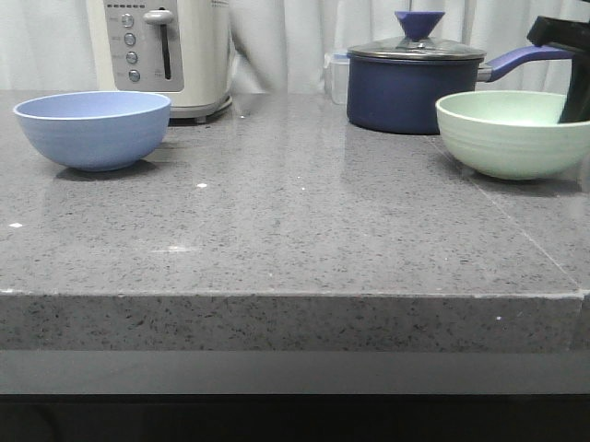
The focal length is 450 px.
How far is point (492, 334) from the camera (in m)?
0.252
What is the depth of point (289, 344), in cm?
25.6
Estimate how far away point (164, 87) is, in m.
0.556
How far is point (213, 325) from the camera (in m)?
0.250
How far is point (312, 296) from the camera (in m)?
0.244
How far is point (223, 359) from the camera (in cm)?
28.4
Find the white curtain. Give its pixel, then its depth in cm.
(277, 46), 83.7 cm
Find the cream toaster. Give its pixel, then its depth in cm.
(176, 52), 54.3 cm
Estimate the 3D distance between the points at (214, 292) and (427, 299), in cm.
11.4
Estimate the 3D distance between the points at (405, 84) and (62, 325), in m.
0.431
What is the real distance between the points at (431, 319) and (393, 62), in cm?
35.7
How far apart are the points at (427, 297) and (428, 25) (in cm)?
42.7
